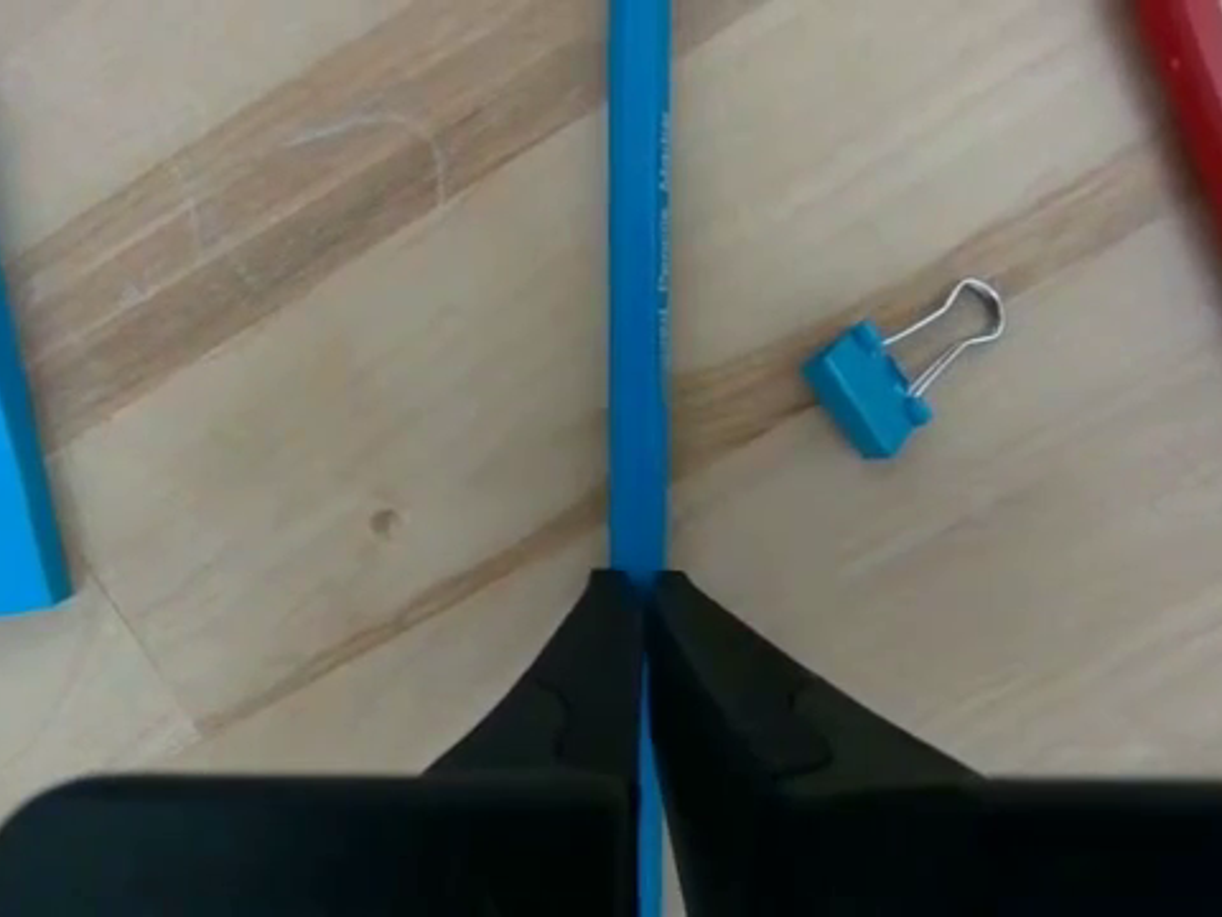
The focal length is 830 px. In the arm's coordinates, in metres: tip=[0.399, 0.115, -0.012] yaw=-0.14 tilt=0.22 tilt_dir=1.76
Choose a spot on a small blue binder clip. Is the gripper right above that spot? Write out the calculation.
Small blue binder clip: pixel (874, 403)
Spot straight below the gripper: (634, 595)
Gap right in the picture ≈ 0.029 m
Gap up in the picture ≈ 0.027 m
Picture right, in the arm's axes = (cos(yaw), sin(yaw)) = (cos(-0.14), sin(-0.14)) = (0.990, -0.140)
Picture up, in the arm's axes = (-sin(yaw), cos(yaw)) = (0.140, 0.990)
Move = gap right × picture right + gap up × picture up = 0.029 × (0.990, -0.140) + 0.027 × (0.140, 0.990) = (0.032, 0.023) m
Goal = tip + move = (0.399, 0.115) + (0.032, 0.023) = (0.431, 0.138) m
Length of the move = √(0.032² + 0.023²) = 0.039 m
Lined up (within 0.02 m)? 0.039 ≥ 0.02, so no
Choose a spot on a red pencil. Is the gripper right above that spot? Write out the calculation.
Red pencil: pixel (1192, 47)
Spot straight below the gripper: (634, 595)
Gap right in the picture ≈ 0.062 m
Gap up in the picture ≈ 0.068 m
Picture right, in the arm's axes = (cos(yaw), sin(yaw)) = (cos(-0.14), sin(-0.14)) = (0.990, -0.140)
Picture up, in the arm's axes = (-sin(yaw), cos(yaw)) = (0.140, 0.990)
Move = gap right × picture right + gap up × picture up = 0.062 × (0.990, -0.140) + 0.068 × (0.140, 0.990) = (0.071, 0.059) m
Goal = tip + move = (0.399, 0.115) + (0.071, 0.059) = (0.470, 0.174) m
Length of the move = √(0.071² + 0.059²) = 0.092 m
Lined up (within 0.02 m)? 0.092 ≥ 0.02, so no
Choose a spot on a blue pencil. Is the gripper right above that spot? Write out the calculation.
Blue pencil: pixel (637, 220)
Spot straight below the gripper: (634, 595)
Gap right in the picture ≈ 0.000 m
Gap up in the picture ≈ 0.049 m
Picture right, in the arm's axes = (cos(yaw), sin(yaw)) = (cos(-0.14), sin(-0.14)) = (0.990, -0.140)
Picture up, in the arm's axes = (-sin(yaw), cos(yaw)) = (0.140, 0.990)
Move = gap right × picture right + gap up × picture up = 0.000 × (0.990, -0.140) + 0.049 × (0.140, 0.990) = (0.007, 0.049) m
Goal = tip + move = (0.399, 0.115) + (0.007, 0.049) = (0.406, 0.164) m
Length of the move = √(0.007² + 0.049²) = 0.049 m
Lined up (within 0.02 m)? 0.049 ≥ 0.02, so no
